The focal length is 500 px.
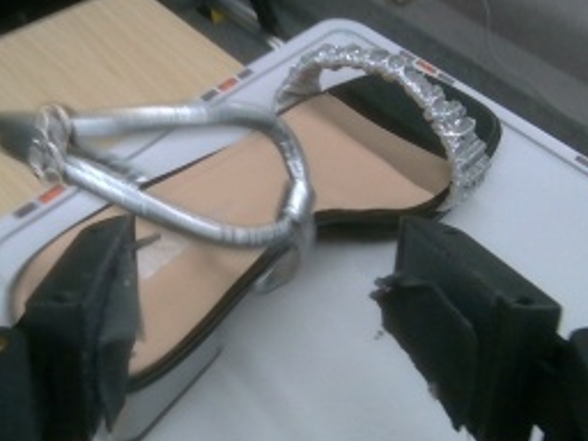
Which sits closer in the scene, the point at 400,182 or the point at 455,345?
the point at 455,345

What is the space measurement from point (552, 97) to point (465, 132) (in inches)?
55.26

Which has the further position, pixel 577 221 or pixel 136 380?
pixel 577 221

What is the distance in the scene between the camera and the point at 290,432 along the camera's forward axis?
0.573 ft

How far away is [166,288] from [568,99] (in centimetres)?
154.9

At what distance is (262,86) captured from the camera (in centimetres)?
26.2

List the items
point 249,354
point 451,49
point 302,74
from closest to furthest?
point 249,354, point 302,74, point 451,49

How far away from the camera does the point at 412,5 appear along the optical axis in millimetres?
1579

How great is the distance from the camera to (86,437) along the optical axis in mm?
68

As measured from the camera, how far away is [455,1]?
5.329 ft

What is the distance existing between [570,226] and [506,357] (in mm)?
198

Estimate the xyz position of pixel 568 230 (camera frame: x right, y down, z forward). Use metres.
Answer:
(0.123, 0.005, 0.247)

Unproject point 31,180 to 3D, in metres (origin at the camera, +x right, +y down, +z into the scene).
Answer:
(-0.226, -0.035, 0.402)

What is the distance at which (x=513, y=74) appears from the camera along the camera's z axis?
147.4cm

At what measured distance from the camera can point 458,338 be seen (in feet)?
0.274

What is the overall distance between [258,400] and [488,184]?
0.151 meters

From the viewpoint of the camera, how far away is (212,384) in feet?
0.581

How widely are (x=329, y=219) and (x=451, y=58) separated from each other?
4.637 ft

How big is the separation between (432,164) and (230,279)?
120mm

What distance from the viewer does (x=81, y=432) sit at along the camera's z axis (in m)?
0.068

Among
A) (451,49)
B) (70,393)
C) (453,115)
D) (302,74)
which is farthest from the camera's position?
(451,49)

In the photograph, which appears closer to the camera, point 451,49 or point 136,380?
point 136,380

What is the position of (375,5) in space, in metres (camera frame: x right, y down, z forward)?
(0.240, -0.651, 1.553)
